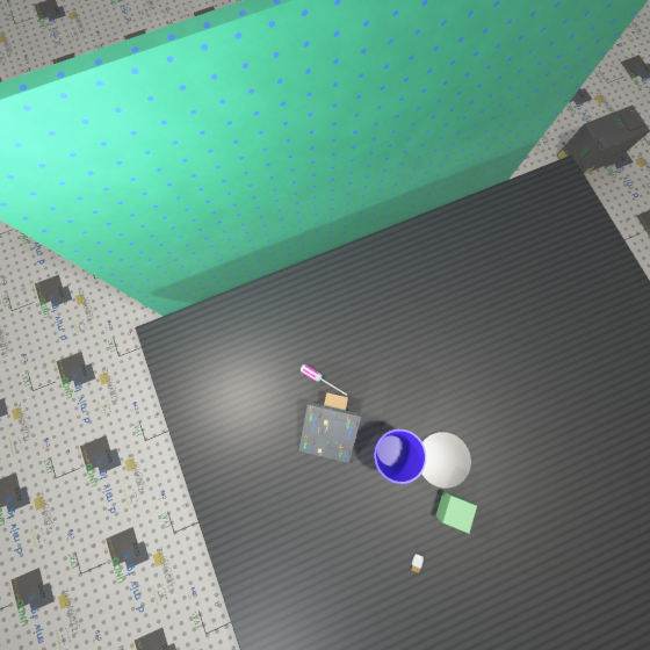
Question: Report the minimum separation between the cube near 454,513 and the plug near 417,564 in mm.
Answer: 72

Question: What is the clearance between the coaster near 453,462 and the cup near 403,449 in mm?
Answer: 19

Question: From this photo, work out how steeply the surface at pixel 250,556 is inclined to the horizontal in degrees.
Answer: 0

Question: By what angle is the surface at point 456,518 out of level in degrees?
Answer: 0

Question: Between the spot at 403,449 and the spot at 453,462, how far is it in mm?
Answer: 95

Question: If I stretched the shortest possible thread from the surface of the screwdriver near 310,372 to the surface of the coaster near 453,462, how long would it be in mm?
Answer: 167

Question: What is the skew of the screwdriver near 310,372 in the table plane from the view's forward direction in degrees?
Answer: 58

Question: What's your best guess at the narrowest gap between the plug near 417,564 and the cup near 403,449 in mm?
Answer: 148

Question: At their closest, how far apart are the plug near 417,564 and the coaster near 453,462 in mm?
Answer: 122

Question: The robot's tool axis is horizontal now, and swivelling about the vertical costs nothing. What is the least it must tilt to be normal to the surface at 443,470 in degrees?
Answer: 90

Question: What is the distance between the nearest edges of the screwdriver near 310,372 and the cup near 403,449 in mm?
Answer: 100

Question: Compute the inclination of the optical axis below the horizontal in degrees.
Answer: 78

